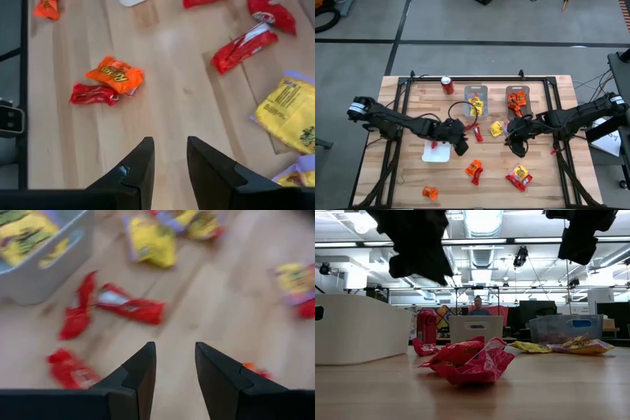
Does the yellow packet at (299, 114) lie on the left-hand or right-hand side of the gripper?
A. right
B. left
-> A.
Tell me whether the jaws would still fall short of the yellow packet at (299, 114) once pushed 0.05 meters along their axis.
A. Yes
B. No
-> A.
